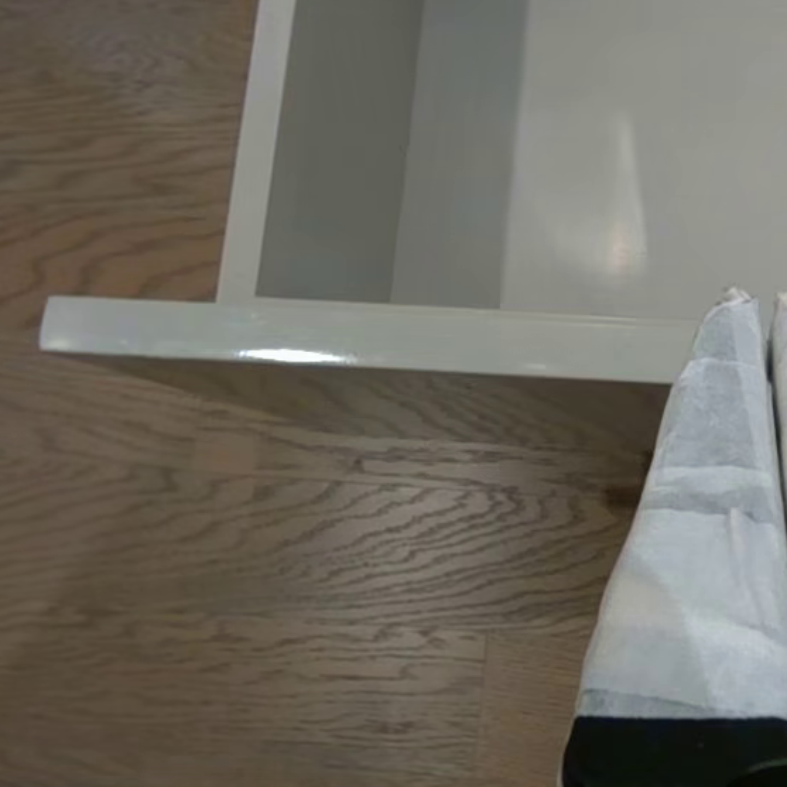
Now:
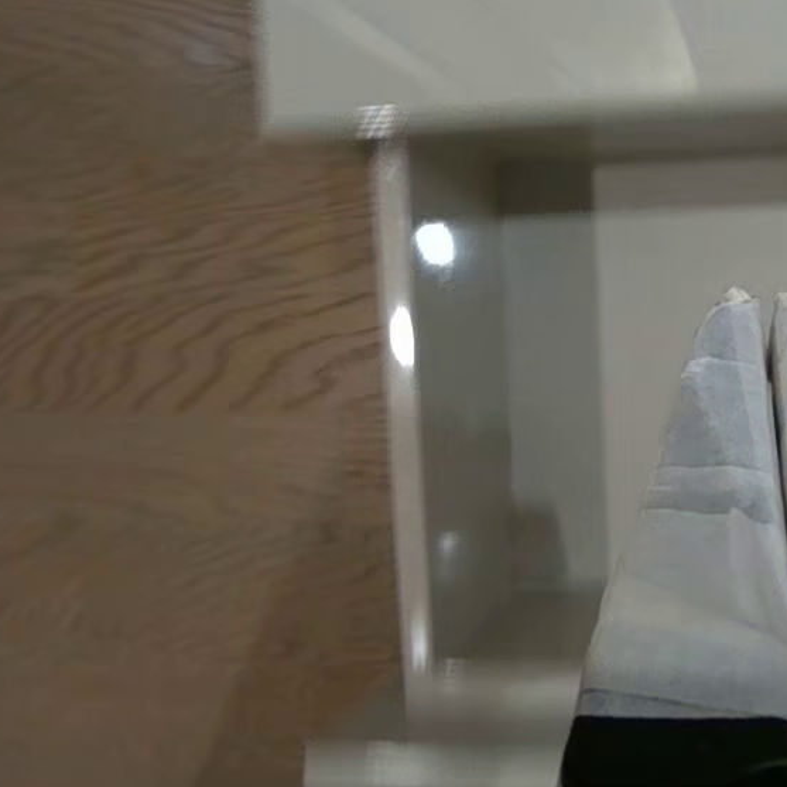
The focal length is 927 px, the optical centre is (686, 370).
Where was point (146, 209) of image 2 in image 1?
[41, 115]
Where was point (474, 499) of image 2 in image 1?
[343, 200]
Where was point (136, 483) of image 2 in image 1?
out of view
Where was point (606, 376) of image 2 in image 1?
[519, 146]
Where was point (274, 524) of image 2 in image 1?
[105, 466]
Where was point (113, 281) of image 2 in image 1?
out of view
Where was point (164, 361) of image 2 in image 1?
[20, 273]
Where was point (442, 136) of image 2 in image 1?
out of view
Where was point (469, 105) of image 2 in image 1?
out of view
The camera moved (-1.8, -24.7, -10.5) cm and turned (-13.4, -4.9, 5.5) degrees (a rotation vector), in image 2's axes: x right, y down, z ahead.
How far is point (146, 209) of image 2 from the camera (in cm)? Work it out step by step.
Same point in image 1: (41, 115)
Lens distortion: too large to triangulate
Depth ≈ 104.9 cm
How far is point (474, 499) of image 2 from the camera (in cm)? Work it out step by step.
Same point in image 1: (343, 200)
Lens distortion: small
Corrected for the turn = (343, 200) rotated by (13.4, 4.9, -5.5) degrees = (385, 3)
Disparity in y = 3 − 499 = -496 px
Pixels from centre = 3 − 370 = -367 px
Depth = (focal length × move down − pixels from centre × move ahead) / disparity = (927 × (-24.7) − (-367) × (-10.5)) / (-496) = (-22896.9 − 3853.5) / (-496) = -26750.4 / (-496) = 53.9 cm
